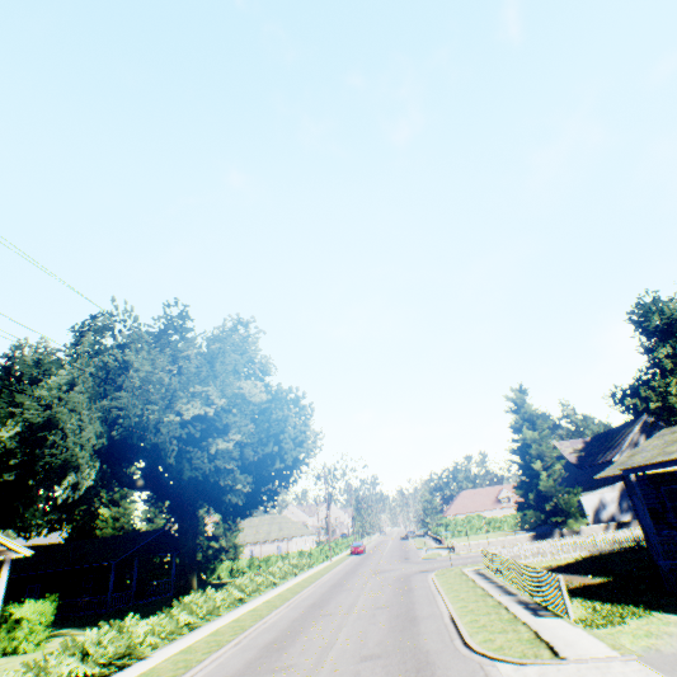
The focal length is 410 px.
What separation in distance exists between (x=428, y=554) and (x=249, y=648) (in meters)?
31.3

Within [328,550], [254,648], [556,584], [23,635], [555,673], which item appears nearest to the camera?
[555,673]

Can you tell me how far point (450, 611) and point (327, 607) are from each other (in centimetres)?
809

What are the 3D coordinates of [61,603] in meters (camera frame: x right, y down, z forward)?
(-22.51, 21.79, 35.32)

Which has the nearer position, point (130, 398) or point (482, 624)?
point (482, 624)

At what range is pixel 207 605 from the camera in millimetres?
22229

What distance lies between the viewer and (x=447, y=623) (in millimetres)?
15113

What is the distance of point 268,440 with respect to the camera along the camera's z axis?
31494 millimetres

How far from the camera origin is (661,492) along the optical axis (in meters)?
19.4

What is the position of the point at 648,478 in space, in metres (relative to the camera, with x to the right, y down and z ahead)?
(16.03, 7.25, 20.07)

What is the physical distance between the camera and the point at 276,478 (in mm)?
35537

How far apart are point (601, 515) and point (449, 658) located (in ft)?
137

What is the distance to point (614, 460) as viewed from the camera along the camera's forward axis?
4459 cm

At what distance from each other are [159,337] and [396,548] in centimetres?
4687

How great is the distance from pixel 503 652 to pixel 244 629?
501 inches

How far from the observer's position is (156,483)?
1176 inches

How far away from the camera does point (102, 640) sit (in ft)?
49.4

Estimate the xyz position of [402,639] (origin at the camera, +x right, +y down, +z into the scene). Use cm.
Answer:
(221, 1025, 1388)

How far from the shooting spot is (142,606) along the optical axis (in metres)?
34.5

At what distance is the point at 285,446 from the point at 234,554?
104 ft

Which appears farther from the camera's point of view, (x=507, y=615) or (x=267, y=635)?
(x=267, y=635)

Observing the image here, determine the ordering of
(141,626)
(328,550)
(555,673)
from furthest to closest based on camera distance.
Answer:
(328,550) > (141,626) > (555,673)

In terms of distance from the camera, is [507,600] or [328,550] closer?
[507,600]
